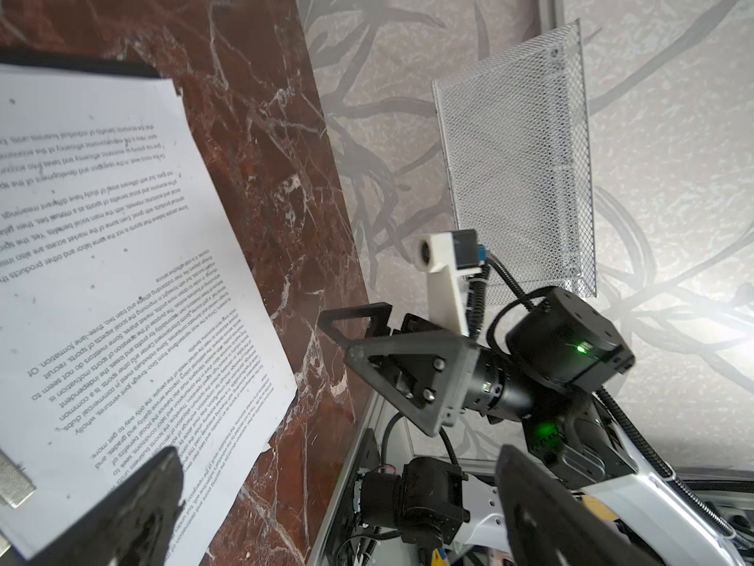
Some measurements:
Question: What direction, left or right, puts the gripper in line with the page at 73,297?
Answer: That's left.

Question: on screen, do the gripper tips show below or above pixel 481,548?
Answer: In the photo, the gripper tips are above pixel 481,548.

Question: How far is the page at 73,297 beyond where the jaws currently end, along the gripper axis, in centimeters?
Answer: 10cm.

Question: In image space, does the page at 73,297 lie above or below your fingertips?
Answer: The page at 73,297 appears above the fingertips in the image.

